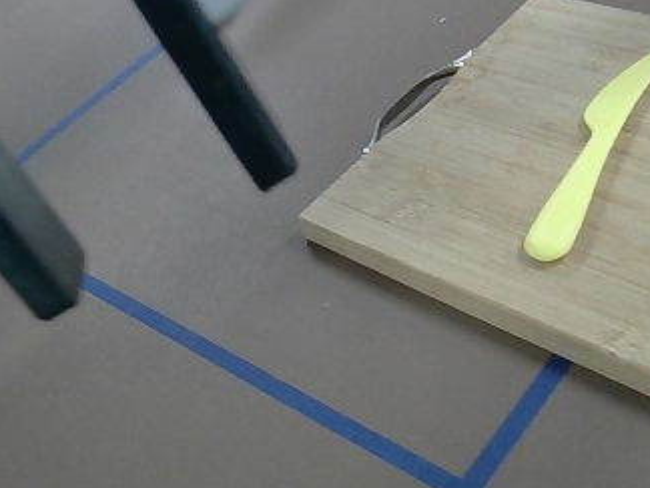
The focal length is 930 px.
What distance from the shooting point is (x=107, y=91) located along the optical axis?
2.223 feet

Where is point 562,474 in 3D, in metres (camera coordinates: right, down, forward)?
(0.097, 0.095, 0.390)

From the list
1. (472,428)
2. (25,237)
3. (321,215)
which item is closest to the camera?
(25,237)

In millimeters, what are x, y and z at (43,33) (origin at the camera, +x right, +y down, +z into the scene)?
(-234, -176, 763)

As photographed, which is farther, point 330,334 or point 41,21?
point 41,21

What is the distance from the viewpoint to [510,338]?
44.7 centimetres

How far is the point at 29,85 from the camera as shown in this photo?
708 millimetres

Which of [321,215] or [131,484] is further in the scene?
[321,215]

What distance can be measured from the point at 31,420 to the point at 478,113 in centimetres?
30.3

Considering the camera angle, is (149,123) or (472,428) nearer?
(472,428)

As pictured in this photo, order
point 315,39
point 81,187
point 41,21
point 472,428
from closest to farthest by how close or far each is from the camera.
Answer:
point 472,428, point 81,187, point 315,39, point 41,21

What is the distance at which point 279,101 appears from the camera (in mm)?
625

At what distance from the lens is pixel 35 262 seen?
164 mm

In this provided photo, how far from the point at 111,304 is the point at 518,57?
0.285m

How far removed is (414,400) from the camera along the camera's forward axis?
1.411 ft

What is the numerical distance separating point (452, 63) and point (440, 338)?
224mm

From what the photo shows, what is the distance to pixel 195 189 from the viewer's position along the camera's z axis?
57.4 centimetres

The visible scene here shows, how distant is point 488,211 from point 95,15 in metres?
0.426

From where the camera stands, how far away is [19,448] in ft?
1.482

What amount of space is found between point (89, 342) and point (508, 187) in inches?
9.38

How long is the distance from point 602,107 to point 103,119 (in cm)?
33.1

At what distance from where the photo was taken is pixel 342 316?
0.476 metres

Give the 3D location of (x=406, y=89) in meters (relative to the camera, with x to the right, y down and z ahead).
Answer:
(0.051, -0.098, 0.605)
